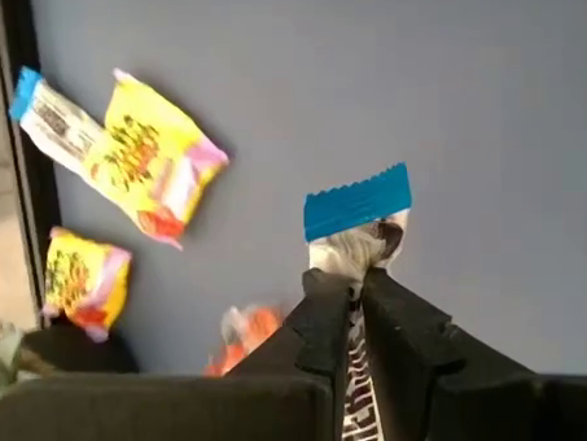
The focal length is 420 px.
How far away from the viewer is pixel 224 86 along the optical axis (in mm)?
207

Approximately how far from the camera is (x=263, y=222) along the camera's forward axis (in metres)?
0.214

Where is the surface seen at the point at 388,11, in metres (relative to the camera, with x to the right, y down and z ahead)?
(0.037, -0.081, 0.160)

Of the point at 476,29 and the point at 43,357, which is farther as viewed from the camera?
the point at 43,357

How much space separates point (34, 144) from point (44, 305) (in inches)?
4.40

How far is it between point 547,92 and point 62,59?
26.7cm

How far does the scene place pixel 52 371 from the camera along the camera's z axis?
0.239 metres

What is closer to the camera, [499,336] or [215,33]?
[499,336]

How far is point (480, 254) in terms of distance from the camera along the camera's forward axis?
0.533 feet

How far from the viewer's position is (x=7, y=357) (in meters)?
0.233

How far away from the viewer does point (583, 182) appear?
0.139m

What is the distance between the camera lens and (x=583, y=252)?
143 millimetres

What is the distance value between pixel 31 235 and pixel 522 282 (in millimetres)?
305

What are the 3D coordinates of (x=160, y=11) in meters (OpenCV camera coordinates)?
(-0.067, -0.106, 0.217)

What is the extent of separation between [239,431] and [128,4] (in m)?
0.246

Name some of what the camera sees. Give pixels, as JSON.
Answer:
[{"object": "blue-and-white candy bar", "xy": [355, 205]}]

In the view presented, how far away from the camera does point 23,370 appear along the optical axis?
23.5cm

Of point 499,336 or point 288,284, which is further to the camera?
point 288,284
